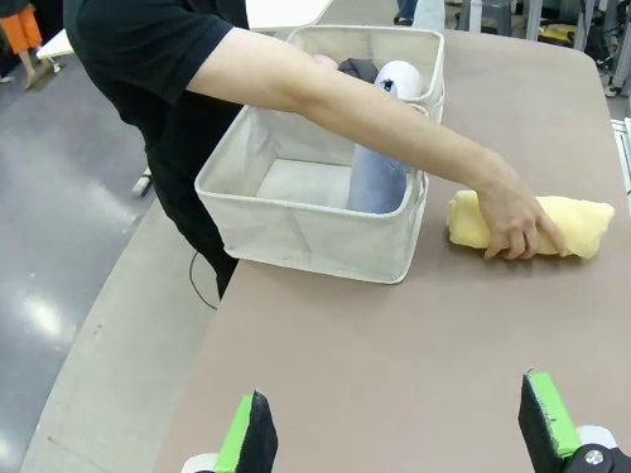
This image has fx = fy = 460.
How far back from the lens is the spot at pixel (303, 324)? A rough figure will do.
It's 24 in away.
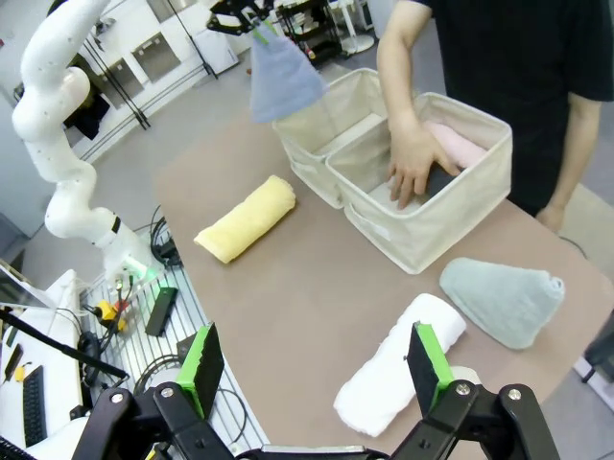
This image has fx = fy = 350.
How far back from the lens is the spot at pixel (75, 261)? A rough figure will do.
It's 107 in away.
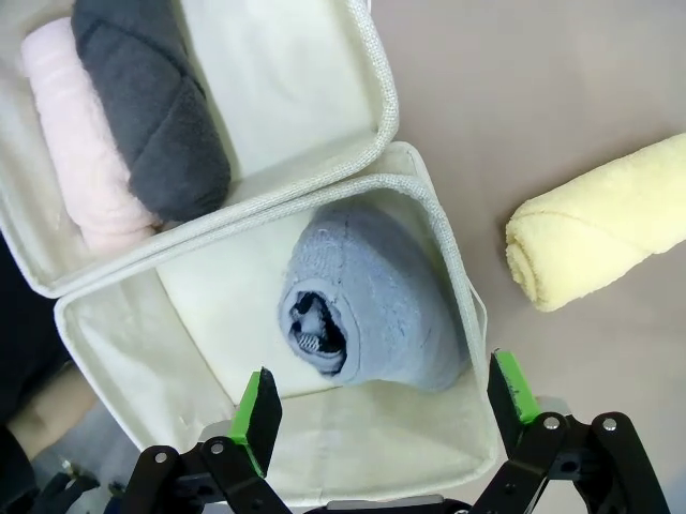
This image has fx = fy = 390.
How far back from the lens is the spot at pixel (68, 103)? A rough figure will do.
It's 9 in away.
